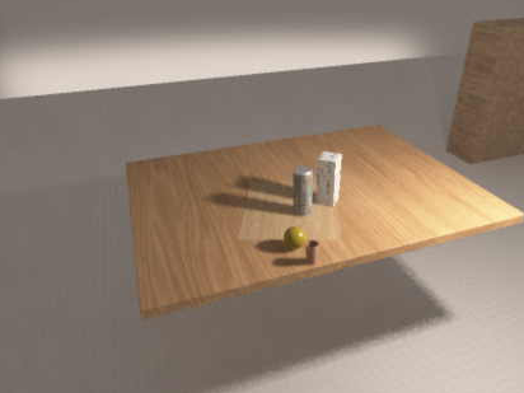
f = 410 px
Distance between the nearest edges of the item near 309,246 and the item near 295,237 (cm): 2.9
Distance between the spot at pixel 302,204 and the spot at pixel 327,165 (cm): 12.7
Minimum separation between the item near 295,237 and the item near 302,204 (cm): 11.5
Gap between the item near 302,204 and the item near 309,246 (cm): 18.7
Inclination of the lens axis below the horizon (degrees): 29
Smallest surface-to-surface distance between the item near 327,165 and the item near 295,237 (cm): 19.3
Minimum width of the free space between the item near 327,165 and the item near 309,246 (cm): 24.8
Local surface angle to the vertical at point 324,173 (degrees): 0
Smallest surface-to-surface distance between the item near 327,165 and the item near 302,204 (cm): 3.4
